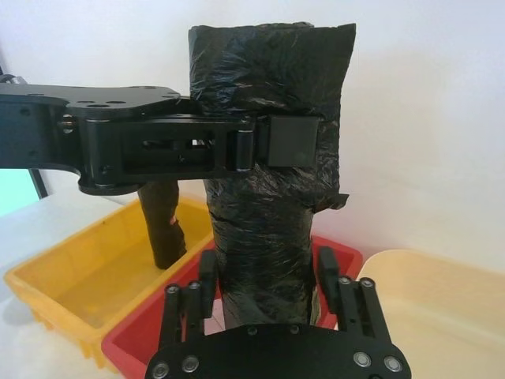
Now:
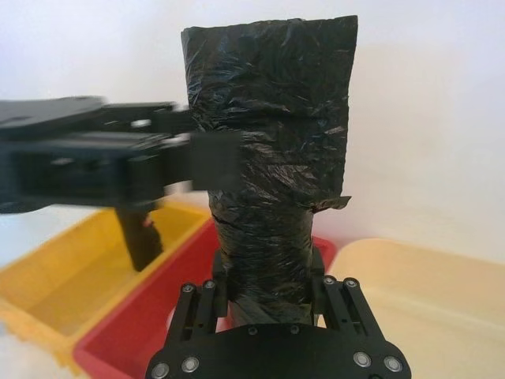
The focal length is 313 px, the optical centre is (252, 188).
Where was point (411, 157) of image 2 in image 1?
[447, 169]
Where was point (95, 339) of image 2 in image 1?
[123, 333]
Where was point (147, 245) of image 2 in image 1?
[172, 244]
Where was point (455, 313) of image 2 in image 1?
[485, 331]
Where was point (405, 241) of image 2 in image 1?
[434, 254]
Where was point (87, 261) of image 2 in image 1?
[111, 255]
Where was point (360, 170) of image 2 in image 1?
[391, 180]
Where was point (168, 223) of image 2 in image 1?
[192, 223]
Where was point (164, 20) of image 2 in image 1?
[202, 22]
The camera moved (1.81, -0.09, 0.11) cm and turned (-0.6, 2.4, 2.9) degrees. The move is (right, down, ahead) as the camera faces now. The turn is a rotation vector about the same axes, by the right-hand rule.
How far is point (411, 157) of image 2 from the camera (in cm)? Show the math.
Match in image 1: (447, 169)
Lens distortion: small
With the camera's turn undone = (447, 169) rotated by (0.6, -2.4, -2.9) degrees = (428, 157)
Disparity in x = 428 - 411 = 17 px
Pixels from centre = 428 - 252 = 176 px
Depth = (focal length * move right - pixels from centre * move ahead) / disparity = (313 * 1.81 - 176 * 0.11) / 17 = (566.53 - 19.36) / 17 = 547.17 / 17 = 32.2 cm
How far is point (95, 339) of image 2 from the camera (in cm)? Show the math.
Match in image 1: (123, 333)
Lens distortion: small
With the camera's turn undone = (123, 333) rotated by (0.6, -2.4, -2.9) degrees = (116, 338)
Disparity in x = 116 - 95 = 21 px
Pixels from centre = 116 - 252 = -136 px
Depth = (focal length * move right - pixels from centre * move ahead) / disparity = (313 * 1.81 - (-136) * 0.11) / 21 = (566.53 - (-14.96)) / 21 = 581.49 / 21 = 27.7 cm
